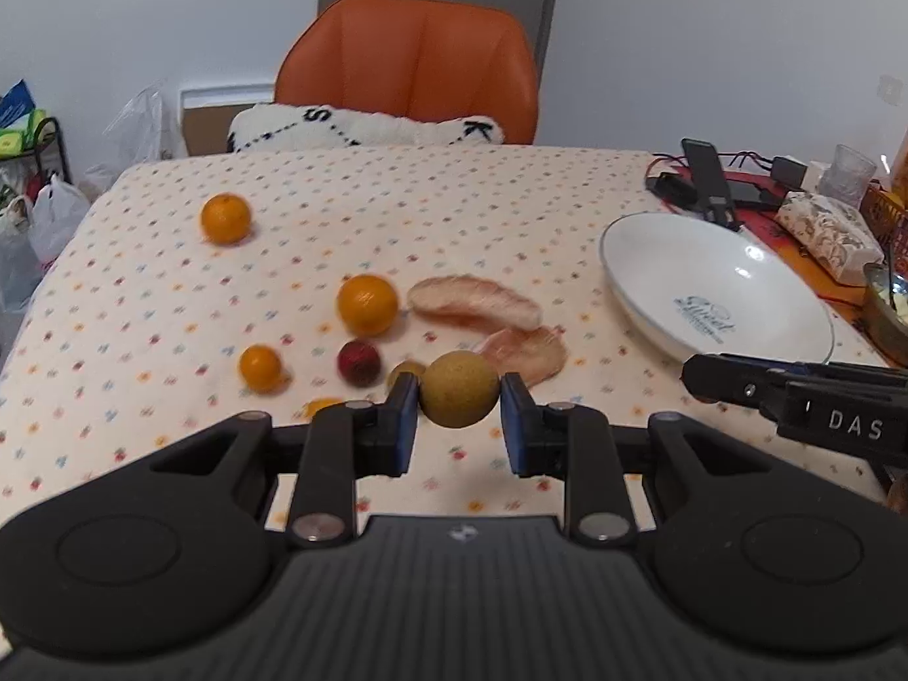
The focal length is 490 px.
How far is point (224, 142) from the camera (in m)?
1.490
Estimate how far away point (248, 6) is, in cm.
135.8
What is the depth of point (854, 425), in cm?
10.8
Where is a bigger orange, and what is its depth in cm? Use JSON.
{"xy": [367, 304], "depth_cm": 28.0}
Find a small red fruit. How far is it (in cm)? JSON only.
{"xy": [359, 362], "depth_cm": 25.7}
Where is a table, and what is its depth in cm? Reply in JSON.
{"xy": [141, 302], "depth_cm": 28.4}
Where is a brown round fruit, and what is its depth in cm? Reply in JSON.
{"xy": [458, 388], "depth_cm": 14.9}
